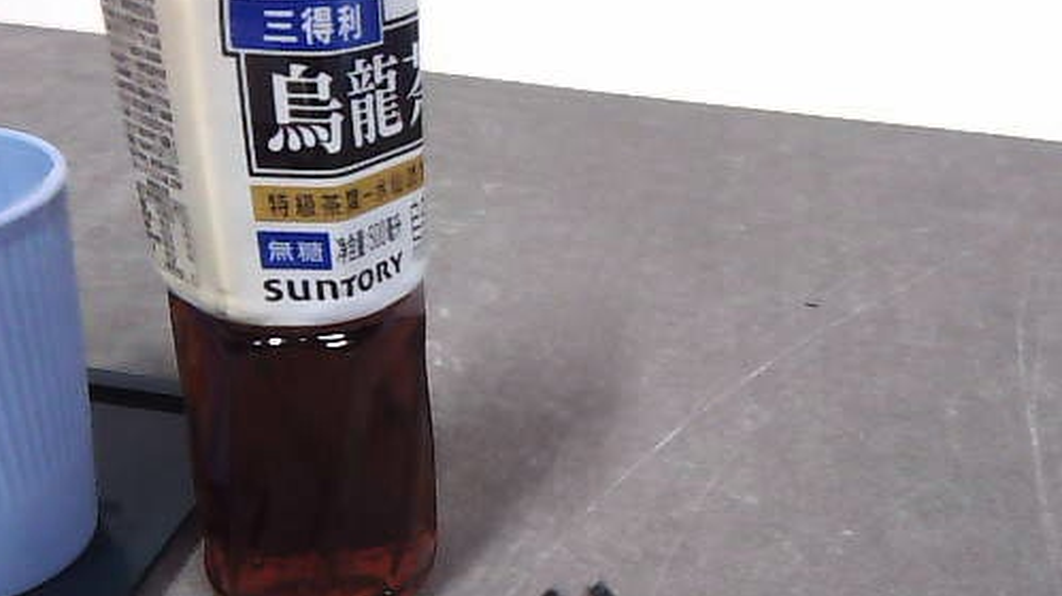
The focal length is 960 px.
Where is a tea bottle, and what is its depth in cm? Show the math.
Location: (292, 245)
Edge pixels: (158, 266), (426, 246)
Apparent span = sqrt((426 - 158)^2 + (266 - 246)^2) = 269 px
Physical span ≈ 5.7 cm
Distance = focal length * physical span / apparent span = 960 * 5.7 / 269 = 20.3 cm
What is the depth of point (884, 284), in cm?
46.3
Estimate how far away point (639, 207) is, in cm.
51.5
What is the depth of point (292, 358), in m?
0.210
